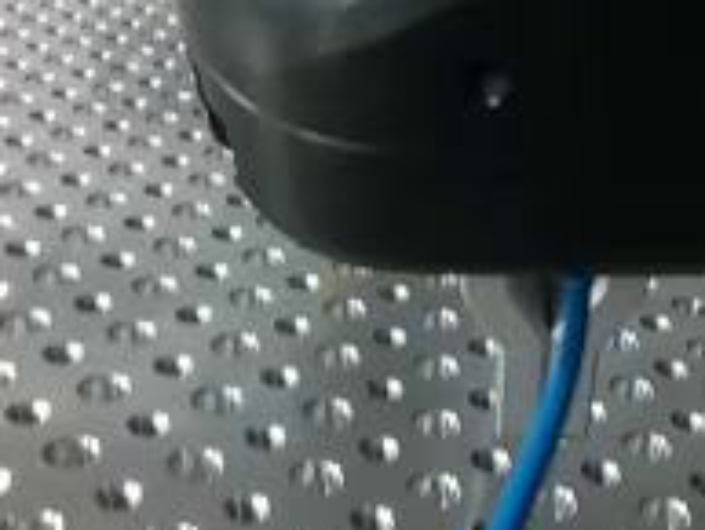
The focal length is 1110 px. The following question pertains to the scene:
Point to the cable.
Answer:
[505, 524]

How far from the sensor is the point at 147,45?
0.392 metres

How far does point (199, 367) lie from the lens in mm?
214

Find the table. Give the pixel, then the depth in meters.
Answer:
(42, 433), 0.191 meters

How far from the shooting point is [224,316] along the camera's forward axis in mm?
232

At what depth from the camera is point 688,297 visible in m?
0.258

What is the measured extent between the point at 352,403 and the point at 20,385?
0.059 m

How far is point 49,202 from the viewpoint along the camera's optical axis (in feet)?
0.893

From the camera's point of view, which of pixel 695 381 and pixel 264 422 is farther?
pixel 695 381

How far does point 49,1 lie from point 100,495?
290 millimetres

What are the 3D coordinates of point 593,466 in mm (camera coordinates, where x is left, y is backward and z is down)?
(-43, -196, 36)

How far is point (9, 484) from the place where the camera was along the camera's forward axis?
178mm

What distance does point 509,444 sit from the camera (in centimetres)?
19.8

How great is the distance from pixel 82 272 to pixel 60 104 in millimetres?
104

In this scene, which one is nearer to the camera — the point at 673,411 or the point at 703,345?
the point at 673,411

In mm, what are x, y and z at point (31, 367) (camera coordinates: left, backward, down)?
(58, -209, 19)

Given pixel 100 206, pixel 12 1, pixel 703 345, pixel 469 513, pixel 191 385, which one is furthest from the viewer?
pixel 12 1

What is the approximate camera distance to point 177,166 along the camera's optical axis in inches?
11.82

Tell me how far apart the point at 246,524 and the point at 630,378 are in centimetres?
9.1
